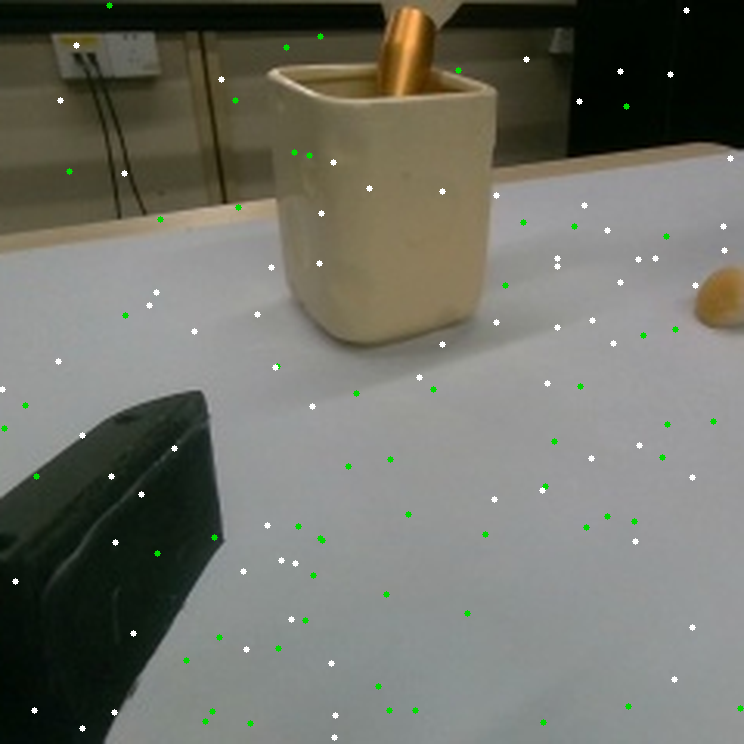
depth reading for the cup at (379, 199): 27 cm
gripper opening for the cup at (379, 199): 9 cm
